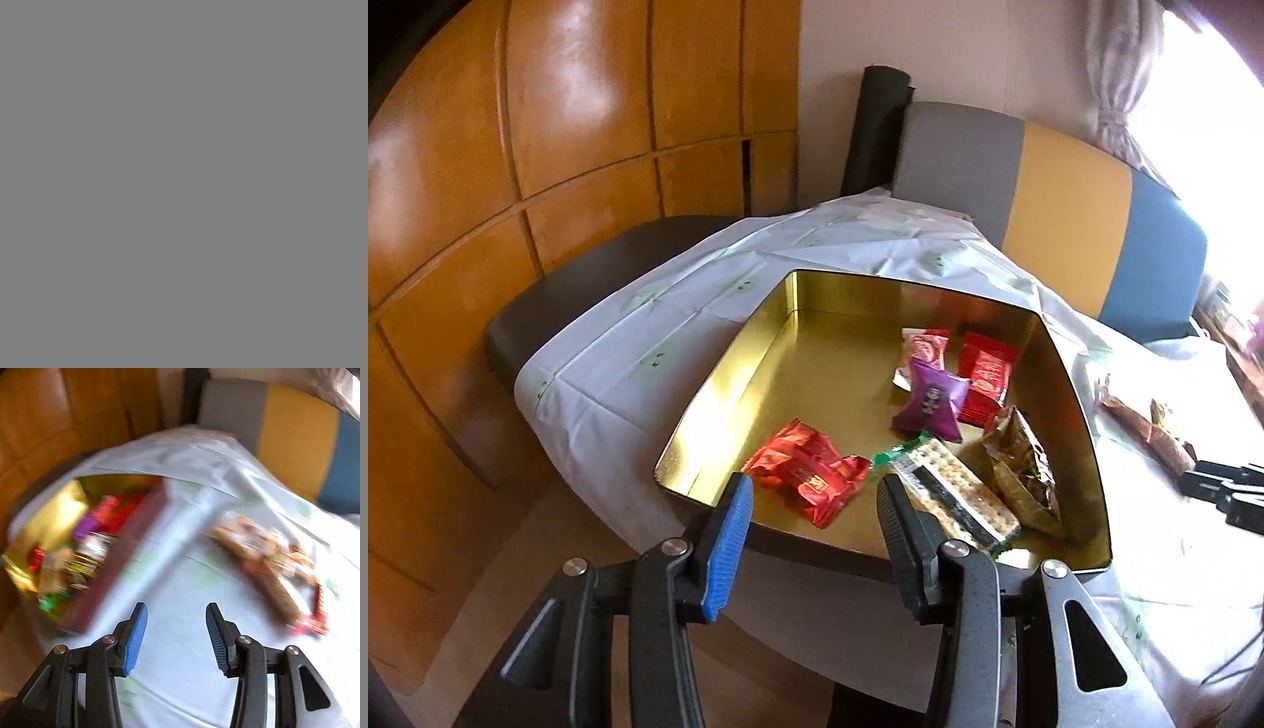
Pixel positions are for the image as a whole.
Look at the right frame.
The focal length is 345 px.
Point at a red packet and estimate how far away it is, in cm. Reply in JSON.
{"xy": [811, 471], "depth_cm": 20.3}
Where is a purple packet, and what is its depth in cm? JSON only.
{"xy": [934, 401], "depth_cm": 24.2}
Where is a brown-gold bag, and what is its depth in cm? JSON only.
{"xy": [1020, 465], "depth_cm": 19.6}
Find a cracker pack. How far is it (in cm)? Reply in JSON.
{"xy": [956, 493], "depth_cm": 19.0}
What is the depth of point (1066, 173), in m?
0.63
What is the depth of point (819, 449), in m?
0.21
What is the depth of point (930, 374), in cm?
25.9
